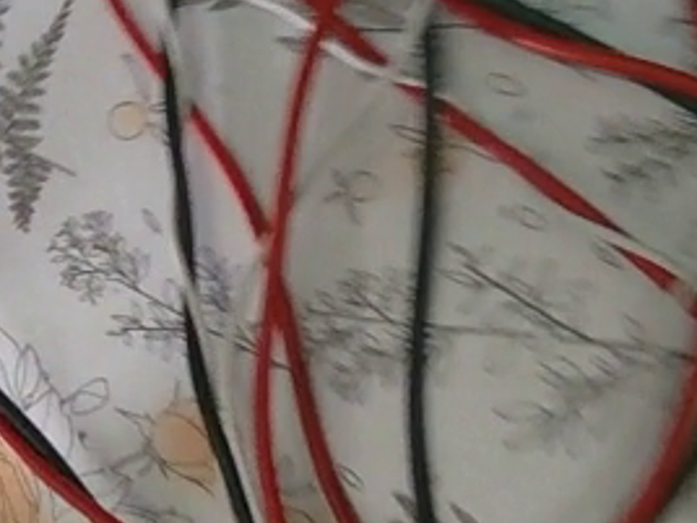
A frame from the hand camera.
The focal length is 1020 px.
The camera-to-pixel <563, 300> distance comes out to 174 mm.
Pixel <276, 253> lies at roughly 188 mm from the camera.
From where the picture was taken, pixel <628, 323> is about 170 mm away.
